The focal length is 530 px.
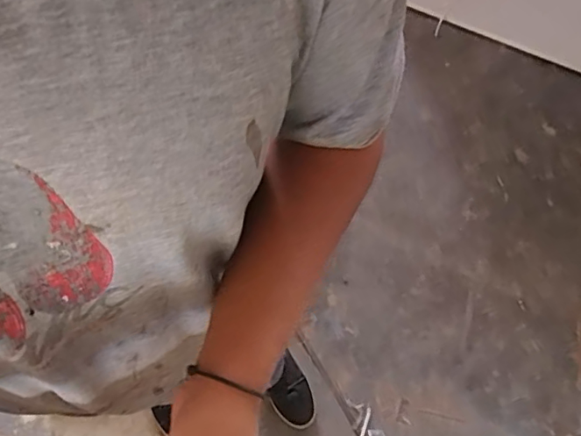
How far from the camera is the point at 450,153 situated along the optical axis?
1665 mm

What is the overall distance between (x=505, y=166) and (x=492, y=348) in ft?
1.881

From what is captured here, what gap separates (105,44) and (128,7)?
0.049ft

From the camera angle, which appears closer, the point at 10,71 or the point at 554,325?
the point at 10,71

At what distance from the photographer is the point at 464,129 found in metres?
1.703

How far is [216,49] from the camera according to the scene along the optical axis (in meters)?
0.212

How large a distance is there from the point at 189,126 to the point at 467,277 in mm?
1414

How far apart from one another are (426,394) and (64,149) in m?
1.332

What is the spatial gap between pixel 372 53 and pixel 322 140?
0.068 m

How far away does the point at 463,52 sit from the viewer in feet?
5.858

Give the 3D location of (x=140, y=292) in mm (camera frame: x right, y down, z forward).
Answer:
(-89, 44, 304)

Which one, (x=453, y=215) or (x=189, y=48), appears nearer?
(x=189, y=48)

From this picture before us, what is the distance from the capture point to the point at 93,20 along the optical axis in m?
0.180

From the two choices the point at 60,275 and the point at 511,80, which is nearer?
the point at 60,275

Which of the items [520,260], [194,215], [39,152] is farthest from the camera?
[520,260]

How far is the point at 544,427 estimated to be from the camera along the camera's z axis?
4.533 ft

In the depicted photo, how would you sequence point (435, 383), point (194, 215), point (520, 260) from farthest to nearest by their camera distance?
1. point (520, 260)
2. point (435, 383)
3. point (194, 215)

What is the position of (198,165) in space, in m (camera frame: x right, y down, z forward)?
(-0.042, -0.023, 0.235)

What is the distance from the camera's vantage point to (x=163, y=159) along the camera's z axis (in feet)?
0.729

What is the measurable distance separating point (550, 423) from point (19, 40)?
1551 mm

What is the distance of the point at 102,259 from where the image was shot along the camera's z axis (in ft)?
0.846

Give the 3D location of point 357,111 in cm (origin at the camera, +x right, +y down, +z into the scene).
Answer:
(4.1, -6.7, 34.9)

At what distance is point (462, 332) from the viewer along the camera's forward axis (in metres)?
1.432
